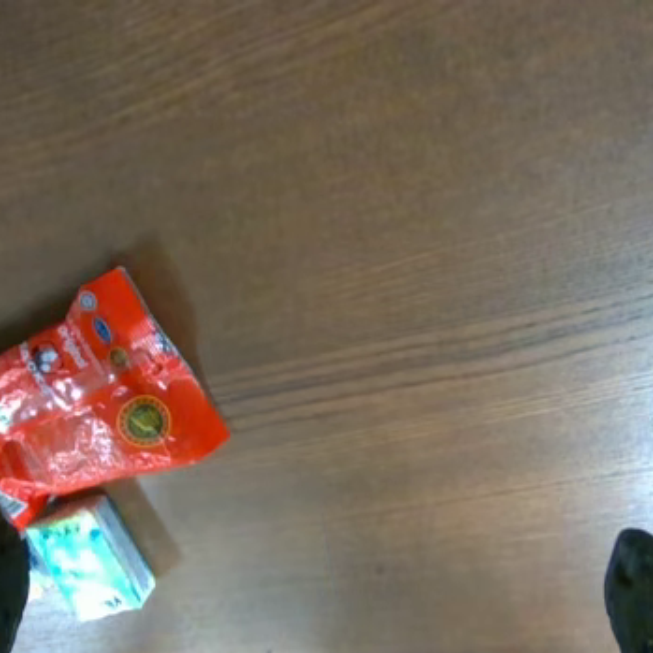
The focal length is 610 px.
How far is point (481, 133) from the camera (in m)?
0.275
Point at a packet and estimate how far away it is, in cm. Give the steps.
Location: (77, 405)
Edges: (31, 336), (118, 478)
Apparent size = √((118 - 31)² + (478 - 336)²) = 167 px
True size ≈ 9.2 cm
Distance = focal length × true size / apparent size = 610 × 9.2 / 167 = 33.6 cm
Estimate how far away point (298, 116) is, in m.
0.287
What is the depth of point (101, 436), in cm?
33.2
